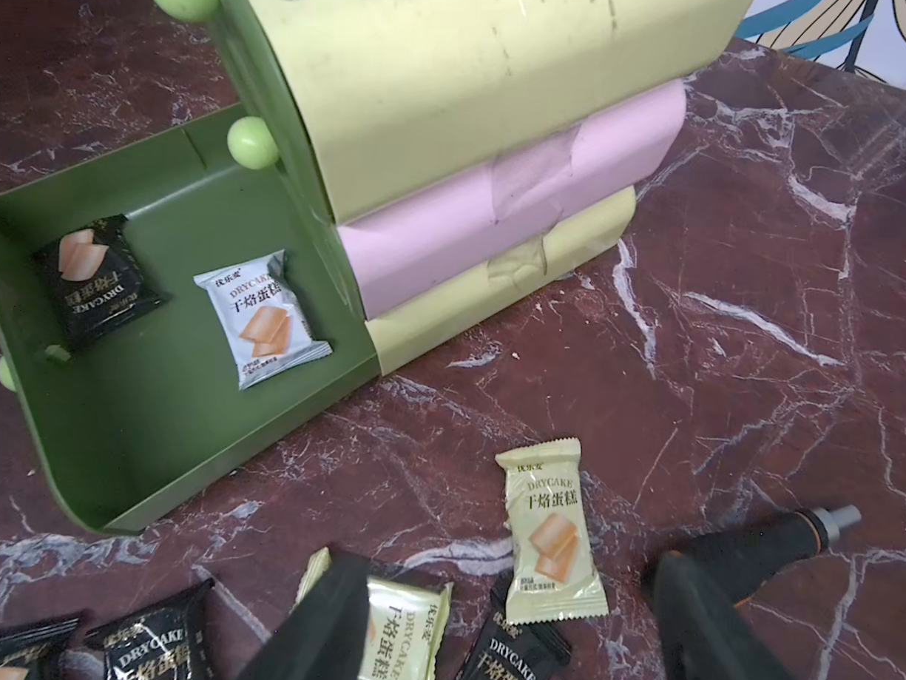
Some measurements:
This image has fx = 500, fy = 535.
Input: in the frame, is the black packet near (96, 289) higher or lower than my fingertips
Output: Higher
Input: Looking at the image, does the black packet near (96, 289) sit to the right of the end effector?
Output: No
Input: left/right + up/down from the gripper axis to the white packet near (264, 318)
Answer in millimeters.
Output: Left: 155 millimeters / down: 61 millimeters
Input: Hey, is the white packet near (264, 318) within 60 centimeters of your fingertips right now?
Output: Yes
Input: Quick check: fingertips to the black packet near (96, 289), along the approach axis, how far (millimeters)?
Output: 209 millimeters
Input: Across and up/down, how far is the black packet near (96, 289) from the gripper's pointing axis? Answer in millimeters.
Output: Left: 255 millimeters / down: 44 millimeters
